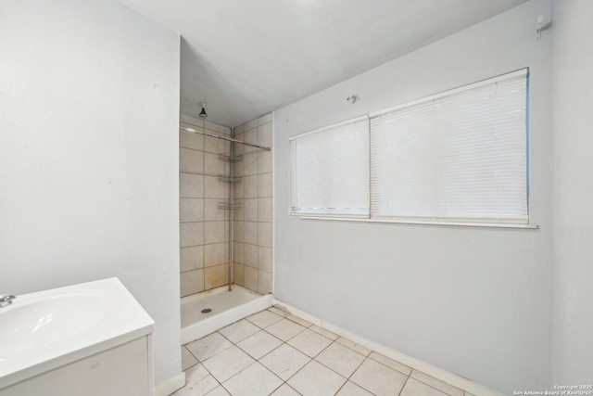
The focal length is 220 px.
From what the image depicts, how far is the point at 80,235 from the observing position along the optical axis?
1.13 m

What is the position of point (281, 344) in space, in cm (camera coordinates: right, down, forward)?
(-13, 126, 190)

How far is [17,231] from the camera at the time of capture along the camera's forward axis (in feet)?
3.23

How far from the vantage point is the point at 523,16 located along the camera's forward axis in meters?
1.23

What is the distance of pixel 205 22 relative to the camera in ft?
4.50

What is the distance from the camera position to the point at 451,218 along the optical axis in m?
1.46

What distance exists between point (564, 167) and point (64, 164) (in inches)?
93.5

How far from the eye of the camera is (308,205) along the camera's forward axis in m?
2.31

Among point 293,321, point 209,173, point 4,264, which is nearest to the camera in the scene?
point 4,264

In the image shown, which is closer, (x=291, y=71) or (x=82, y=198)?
(x=82, y=198)

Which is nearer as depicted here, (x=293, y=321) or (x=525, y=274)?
(x=525, y=274)

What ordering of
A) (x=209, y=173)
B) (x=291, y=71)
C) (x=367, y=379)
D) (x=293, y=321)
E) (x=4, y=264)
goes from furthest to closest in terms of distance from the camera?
(x=209, y=173) → (x=293, y=321) → (x=291, y=71) → (x=367, y=379) → (x=4, y=264)

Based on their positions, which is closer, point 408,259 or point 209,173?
point 408,259

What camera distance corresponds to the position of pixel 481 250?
53.3 inches

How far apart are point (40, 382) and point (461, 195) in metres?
1.96

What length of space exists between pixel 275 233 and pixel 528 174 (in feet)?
7.05

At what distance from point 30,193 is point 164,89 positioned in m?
0.86

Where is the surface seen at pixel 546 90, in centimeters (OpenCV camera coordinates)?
(133, -57, 117)

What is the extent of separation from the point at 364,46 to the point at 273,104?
117 centimetres

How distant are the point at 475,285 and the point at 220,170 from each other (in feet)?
9.51

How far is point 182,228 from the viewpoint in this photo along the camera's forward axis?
269 centimetres

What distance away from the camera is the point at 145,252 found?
4.37 feet

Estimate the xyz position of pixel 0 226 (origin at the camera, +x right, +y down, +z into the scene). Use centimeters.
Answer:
(-128, 12, 95)
